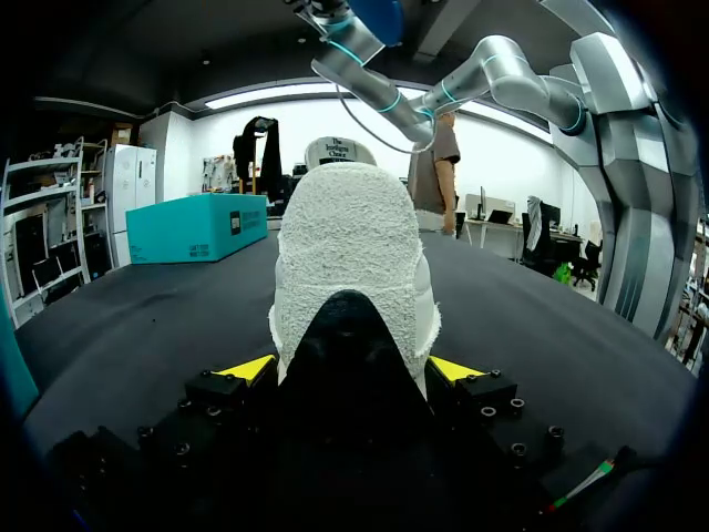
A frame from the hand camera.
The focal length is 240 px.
Given 200 centimetres, is the point at (193, 176) nearer the camera than that? Reply YES or NO. -> NO.
How far away from the viewer does the point at (234, 170) sit? -> 292 centimetres.
camera to the point at (273, 208) distance pls -> 264 centimetres.
Quick one: the point at (423, 89) or the point at (403, 309), which is farther out from the camera? -> The point at (423, 89).
